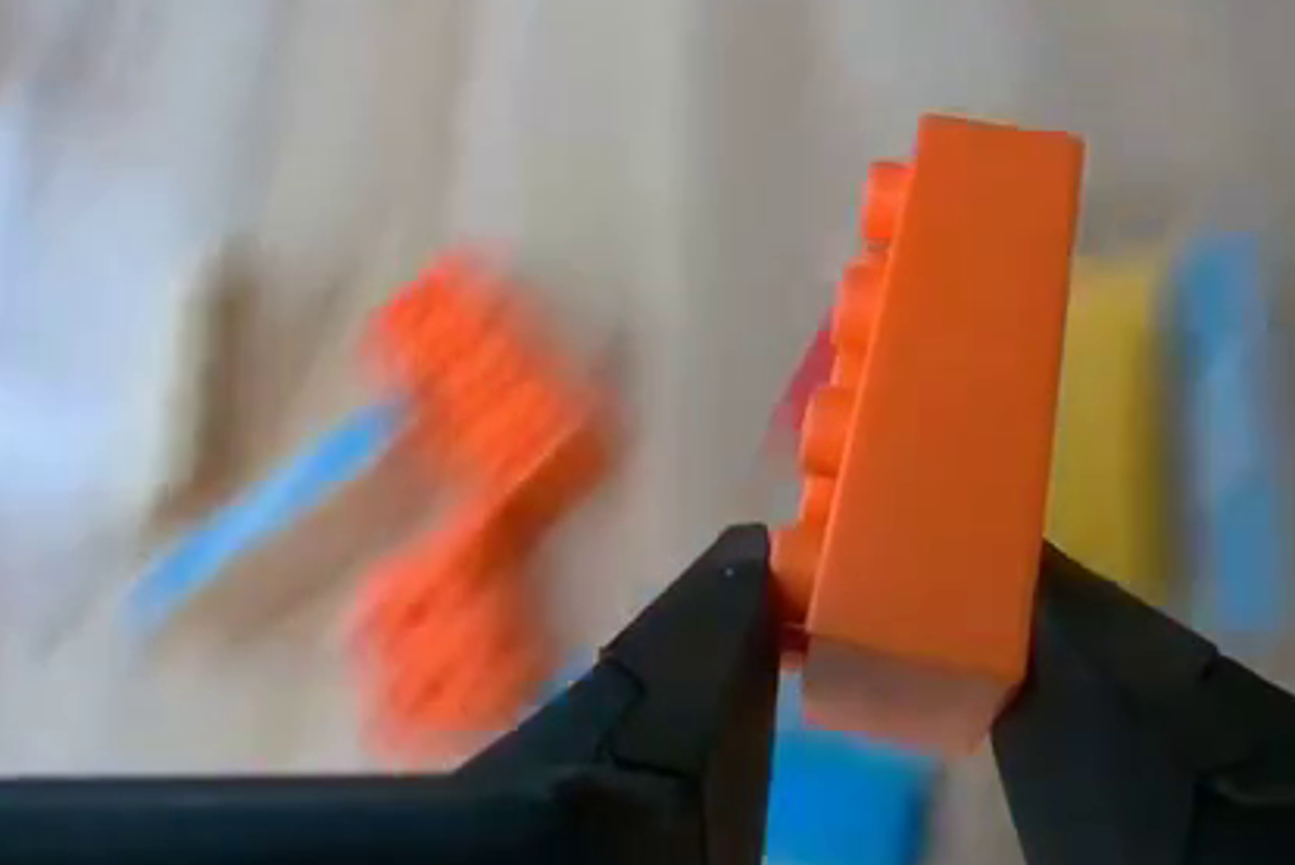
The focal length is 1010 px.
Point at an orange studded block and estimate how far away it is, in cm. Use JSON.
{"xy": [909, 544], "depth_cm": 9.1}
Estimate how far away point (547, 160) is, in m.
0.271
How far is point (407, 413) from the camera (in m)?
0.226
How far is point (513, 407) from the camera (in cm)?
21.9
